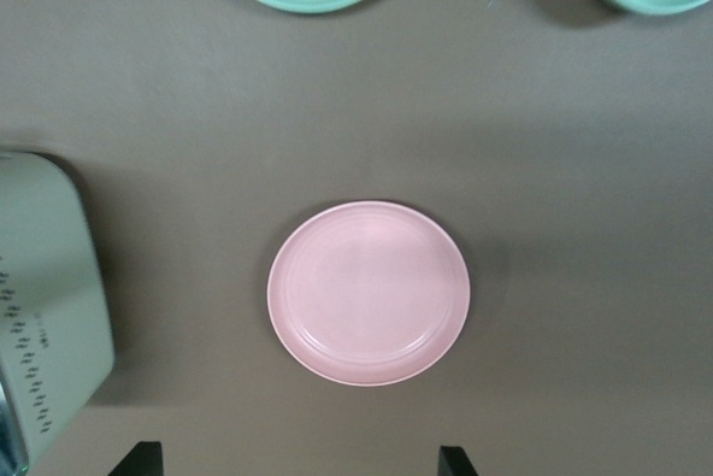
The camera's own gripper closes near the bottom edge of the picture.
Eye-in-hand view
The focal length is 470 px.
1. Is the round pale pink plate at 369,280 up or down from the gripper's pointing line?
Up.
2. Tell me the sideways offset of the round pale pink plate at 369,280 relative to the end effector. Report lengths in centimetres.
4.8 cm right.
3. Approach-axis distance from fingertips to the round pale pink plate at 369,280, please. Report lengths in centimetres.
31.4 cm.
